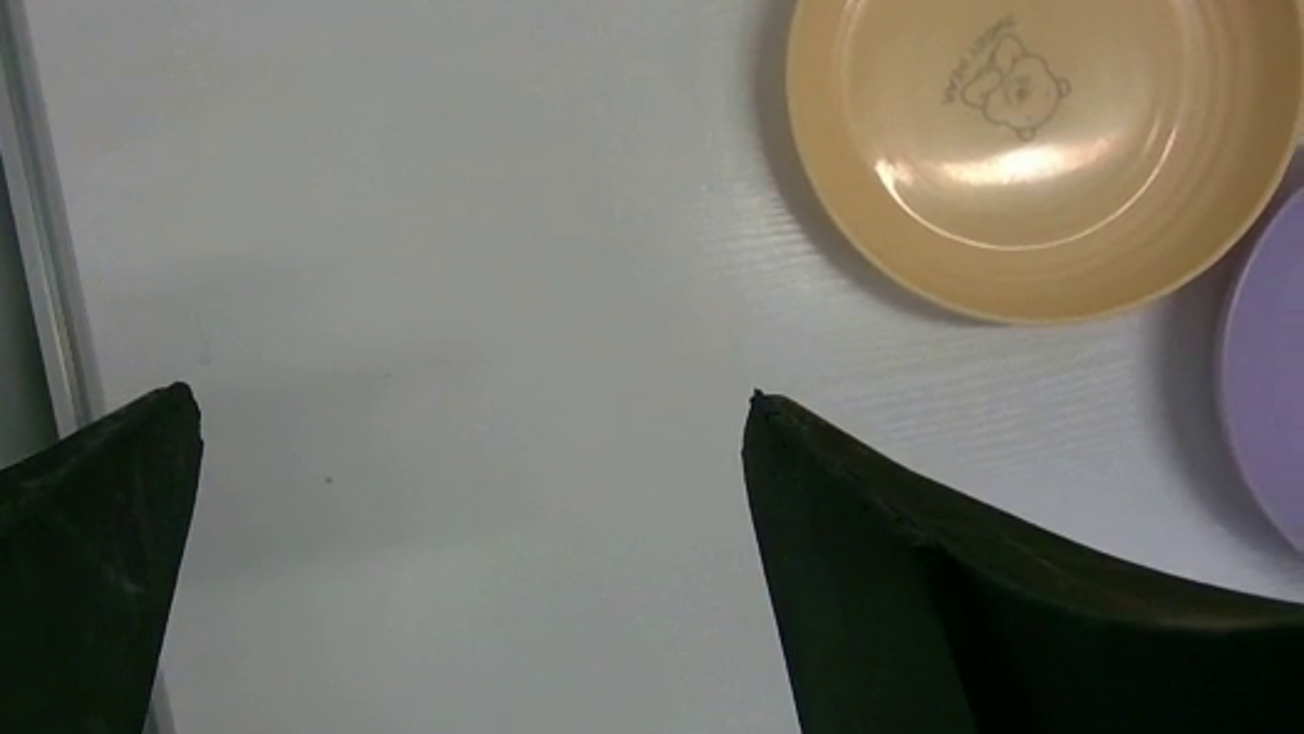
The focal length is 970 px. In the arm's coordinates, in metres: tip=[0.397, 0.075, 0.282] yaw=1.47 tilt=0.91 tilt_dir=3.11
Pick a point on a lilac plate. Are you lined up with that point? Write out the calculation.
Lilac plate: pixel (1263, 333)
Where the gripper would land if it went straight down: (558, 360)
Offset right in the image ≈ 0.283 m
Offset up in the image ≈ 0.010 m
Image right, in the arm's axes = (cos(yaw), sin(yaw)) = (cos(1.47), sin(1.47)) = (0.101, 0.995)
Image up, in the arm's axes = (-sin(yaw), cos(yaw)) = (-0.995, 0.101)
Move = offset right × image right + offset up × image up = 0.283 × (0.101, 0.995) + 0.010 × (-0.995, 0.101) = (0.019, 0.283) m
Goal = tip + move = (0.397, 0.075) + (0.019, 0.283) = (0.416, 0.358) m
Length of the move = √(0.019² + 0.283²) = 0.284 m
Lined up (within 0.02 m)? 0.284 ≥ 0.02, so no
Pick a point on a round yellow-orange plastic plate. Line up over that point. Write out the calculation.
Round yellow-orange plastic plate: pixel (1047, 53)
Where the gripper would land if it went straight down: (558, 360)
Offset right in the image ≈ 0.201 m
Offset up in the image ≈ 0.125 m
Image right, in the arm's axes = (cos(yaw), sin(yaw)) = (cos(1.47), sin(1.47)) = (0.101, 0.995)
Image up, in the arm's axes = (-sin(yaw), cos(yaw)) = (-0.995, 0.101)
Move = offset right × image right + offset up × image up = 0.201 × (0.101, 0.995) + 0.125 × (-0.995, 0.101) = (-0.104, 0.213) m
Goal = tip + move = (0.397, 0.075) + (-0.104, 0.213) = (0.293, 0.288) m
Length of the move = √((-0.104)² + 0.213²) = 0.237 m
Already lined up (within 0.02 m)? 0.237 ≥ 0.02, so no
